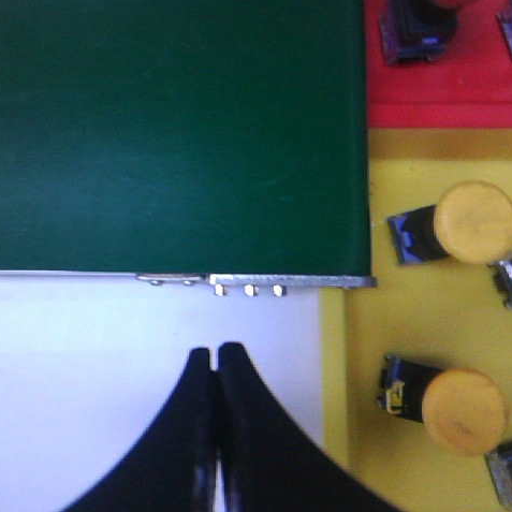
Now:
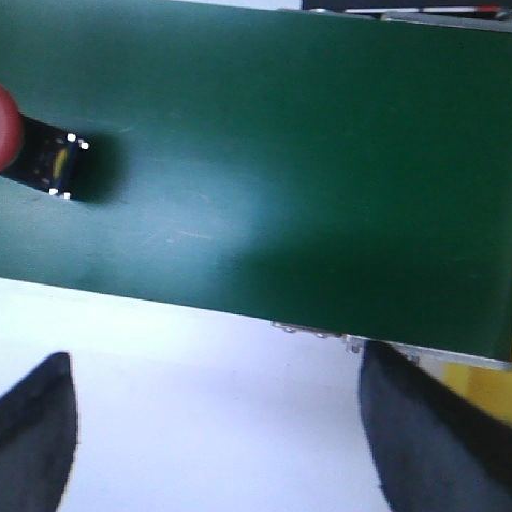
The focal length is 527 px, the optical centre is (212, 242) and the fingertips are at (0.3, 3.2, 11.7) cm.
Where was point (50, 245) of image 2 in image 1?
out of view
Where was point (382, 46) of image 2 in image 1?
out of view
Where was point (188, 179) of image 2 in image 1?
out of view
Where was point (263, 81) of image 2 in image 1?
[53, 28]
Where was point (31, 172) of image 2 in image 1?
out of view
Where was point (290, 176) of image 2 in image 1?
[95, 123]
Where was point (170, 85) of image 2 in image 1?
out of view
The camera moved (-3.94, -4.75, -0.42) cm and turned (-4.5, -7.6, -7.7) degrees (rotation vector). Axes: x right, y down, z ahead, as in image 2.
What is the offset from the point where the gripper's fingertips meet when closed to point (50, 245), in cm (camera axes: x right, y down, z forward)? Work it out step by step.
Match in image 1: out of view, so can't triangulate
Estimated depth: about 26.0 cm
Right of the camera = (x - centre x) * depth / focal length = (50 - 212) * 26.0 / 527 = -8.0 cm
Down from the camera = (y - centre y) * depth / focal length = (245 - 242) * 26.0 / 527 = 0.1 cm
Offset = (right, down, depth) - fingertips = (-8.0, 0.1, 26.0) - (0.3, 3.2, 11.7) = (-8.3, -3.1, 14.3) cm
Would the fingertips close on that exact spot? no
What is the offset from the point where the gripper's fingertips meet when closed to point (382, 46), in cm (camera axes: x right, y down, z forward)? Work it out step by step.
Match in image 1: out of view, so can't triangulate
Estimated depth: about 24.8 cm
Right of the camera: about 7.9 cm
Down from the camera: about -9.1 cm
Offset = (right, down, depth) - fingertips = (7.9, -9.1, 24.8) - (0.3, 3.2, 11.7) = (7.6, -12.3, 13.1) cm
Would the fingertips close on that exact spot? no
